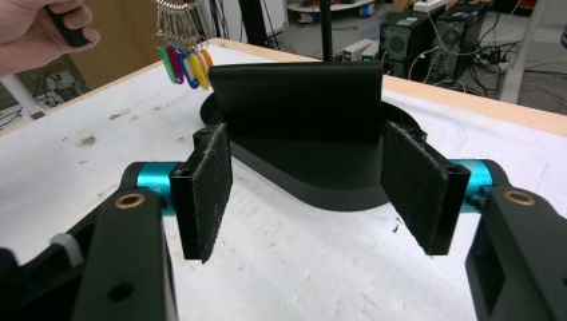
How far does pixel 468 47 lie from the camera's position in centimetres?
150.3

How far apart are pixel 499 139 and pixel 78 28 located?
47.0 centimetres

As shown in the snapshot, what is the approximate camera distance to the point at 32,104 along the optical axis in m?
1.799

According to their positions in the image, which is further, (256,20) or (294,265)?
(256,20)

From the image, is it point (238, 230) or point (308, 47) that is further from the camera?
point (308, 47)

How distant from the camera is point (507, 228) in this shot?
61 millimetres

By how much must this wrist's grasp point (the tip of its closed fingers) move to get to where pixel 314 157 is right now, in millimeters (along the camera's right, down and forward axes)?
(27, -10, 215)

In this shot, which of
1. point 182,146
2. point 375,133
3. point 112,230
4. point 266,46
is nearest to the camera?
point 112,230

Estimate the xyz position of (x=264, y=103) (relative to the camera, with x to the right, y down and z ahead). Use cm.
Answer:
(-2.2, -6.4, 33.0)

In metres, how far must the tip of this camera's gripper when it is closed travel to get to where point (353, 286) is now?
0.140

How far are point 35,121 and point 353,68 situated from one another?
1.865 feet

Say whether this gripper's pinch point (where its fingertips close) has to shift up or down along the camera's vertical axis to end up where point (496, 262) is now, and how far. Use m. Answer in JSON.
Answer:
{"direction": "down", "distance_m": 0.018}

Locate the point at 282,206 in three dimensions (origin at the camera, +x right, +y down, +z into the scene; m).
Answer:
(-0.001, 0.045, 0.282)

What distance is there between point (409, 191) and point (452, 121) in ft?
0.983

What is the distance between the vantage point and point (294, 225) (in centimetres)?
26.3

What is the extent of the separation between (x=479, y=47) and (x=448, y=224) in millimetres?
1977

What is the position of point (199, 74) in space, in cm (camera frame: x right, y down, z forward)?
(-10.3, -10.6, 35.8)

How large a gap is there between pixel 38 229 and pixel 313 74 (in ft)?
1.099

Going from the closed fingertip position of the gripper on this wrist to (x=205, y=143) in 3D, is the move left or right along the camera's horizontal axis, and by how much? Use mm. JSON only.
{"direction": "left", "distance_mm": 34}

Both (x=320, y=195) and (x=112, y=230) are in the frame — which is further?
(x=320, y=195)

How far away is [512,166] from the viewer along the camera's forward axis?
0.275m

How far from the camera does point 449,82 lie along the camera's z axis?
1569 millimetres

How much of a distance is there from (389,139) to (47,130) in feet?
1.895

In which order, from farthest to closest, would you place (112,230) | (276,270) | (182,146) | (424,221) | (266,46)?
(266,46) > (182,146) > (276,270) > (424,221) > (112,230)

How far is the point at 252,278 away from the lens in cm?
23.0

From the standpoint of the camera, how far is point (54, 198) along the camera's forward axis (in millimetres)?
345

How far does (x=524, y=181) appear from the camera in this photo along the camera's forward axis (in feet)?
0.853
